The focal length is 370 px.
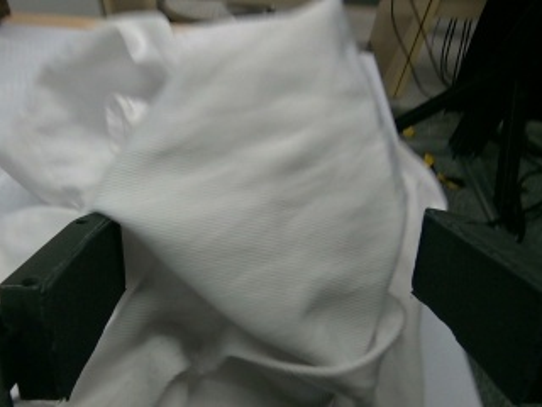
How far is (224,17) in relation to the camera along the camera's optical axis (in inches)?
67.27

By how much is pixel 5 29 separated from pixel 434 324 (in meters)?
0.50

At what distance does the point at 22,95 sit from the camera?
0.973 feet

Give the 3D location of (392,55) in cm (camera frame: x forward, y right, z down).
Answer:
(147.7, 46.7, -57.8)

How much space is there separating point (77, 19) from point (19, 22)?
69 mm

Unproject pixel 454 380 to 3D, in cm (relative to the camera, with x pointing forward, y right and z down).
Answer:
(16.9, 8.0, 7.8)

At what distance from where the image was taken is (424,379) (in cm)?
16.5

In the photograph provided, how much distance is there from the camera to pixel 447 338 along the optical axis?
0.602ft

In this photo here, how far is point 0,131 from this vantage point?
0.858 feet

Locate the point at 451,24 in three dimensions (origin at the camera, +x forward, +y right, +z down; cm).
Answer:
(136.1, 63.5, -63.4)

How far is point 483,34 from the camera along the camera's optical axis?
3.518 feet

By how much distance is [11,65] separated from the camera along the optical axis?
0.33 meters

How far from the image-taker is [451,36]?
1.39m

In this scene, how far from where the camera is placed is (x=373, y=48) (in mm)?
1722
